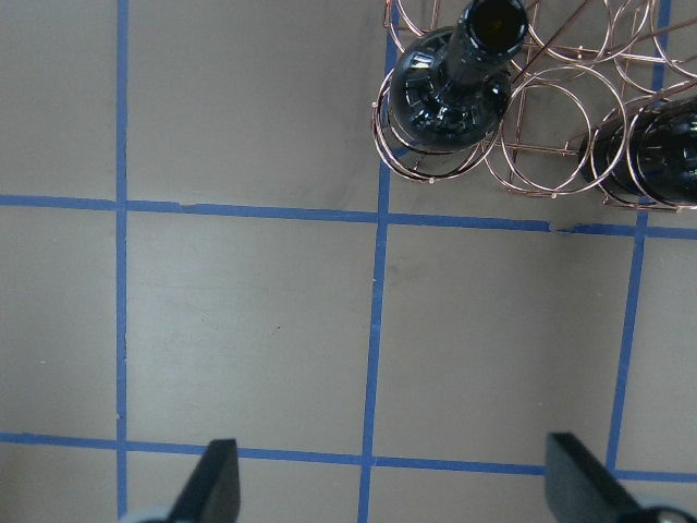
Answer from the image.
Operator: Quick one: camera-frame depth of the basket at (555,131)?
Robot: 0.455 metres
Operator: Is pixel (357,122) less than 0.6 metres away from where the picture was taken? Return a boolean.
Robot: true
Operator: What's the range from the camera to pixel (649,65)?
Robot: 0.448 metres
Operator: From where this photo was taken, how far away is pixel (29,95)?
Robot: 0.464 metres
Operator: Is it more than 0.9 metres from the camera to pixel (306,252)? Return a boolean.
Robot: false
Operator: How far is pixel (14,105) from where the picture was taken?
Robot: 0.465 metres
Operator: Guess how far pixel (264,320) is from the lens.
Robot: 0.484 metres
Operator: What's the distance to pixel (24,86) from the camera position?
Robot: 0.463 metres
